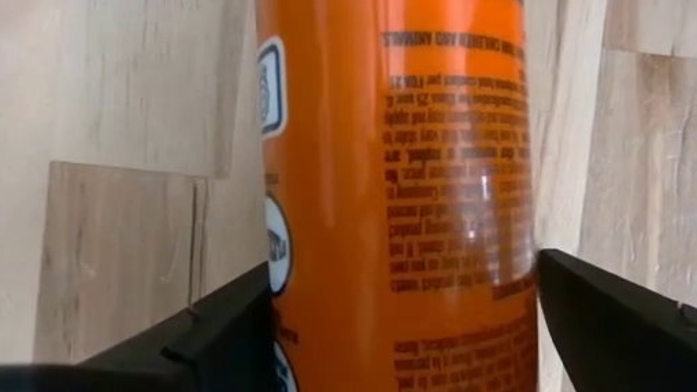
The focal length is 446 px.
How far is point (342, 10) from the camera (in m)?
0.072
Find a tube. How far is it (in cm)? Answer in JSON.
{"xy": [397, 149], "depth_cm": 7.2}
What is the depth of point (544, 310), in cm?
10.1
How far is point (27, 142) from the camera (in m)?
0.112
